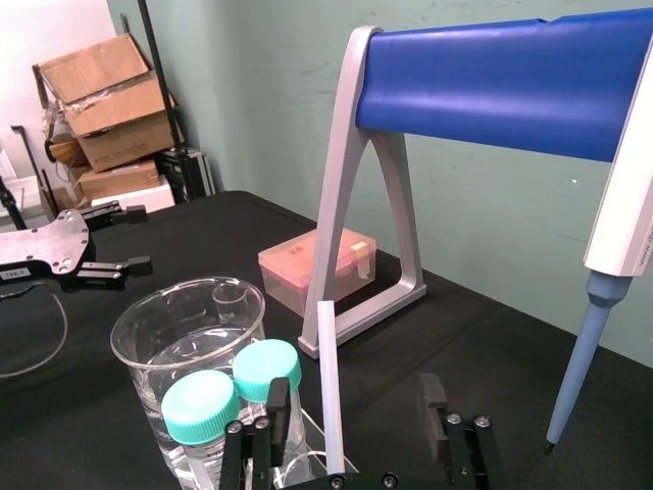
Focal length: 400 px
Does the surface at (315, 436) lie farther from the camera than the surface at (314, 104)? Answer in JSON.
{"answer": false}

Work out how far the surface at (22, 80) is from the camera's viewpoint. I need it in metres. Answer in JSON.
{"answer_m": 2.07}

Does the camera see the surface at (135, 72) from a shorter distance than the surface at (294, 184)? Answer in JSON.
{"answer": false}

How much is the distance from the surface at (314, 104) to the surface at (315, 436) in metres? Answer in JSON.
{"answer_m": 0.91}

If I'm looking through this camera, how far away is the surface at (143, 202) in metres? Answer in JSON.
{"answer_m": 1.64}

